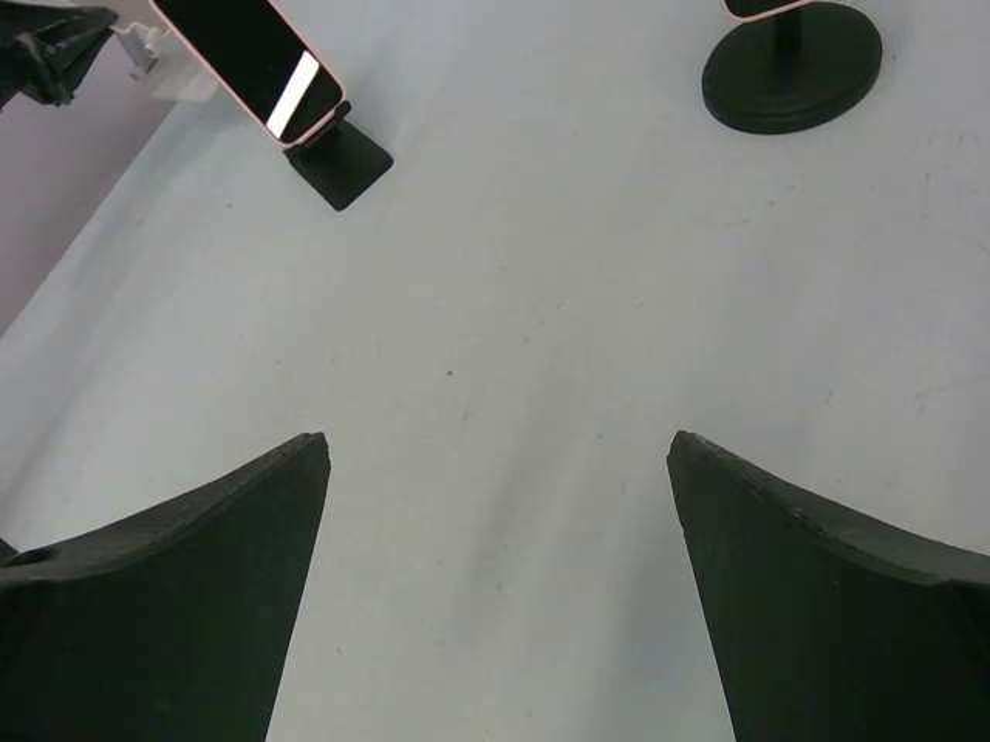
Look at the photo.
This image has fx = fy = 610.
1. How much does the wrist need to advance for the fingertips to be even with the black stand at x=789, y=70?
A: 609 millimetres B: 325 millimetres
B
2. In which direction and by how much should the end effector translate sideways to align with the black stand at x=789, y=70?
A: 191 millimetres to the left B: 191 millimetres to the right
B
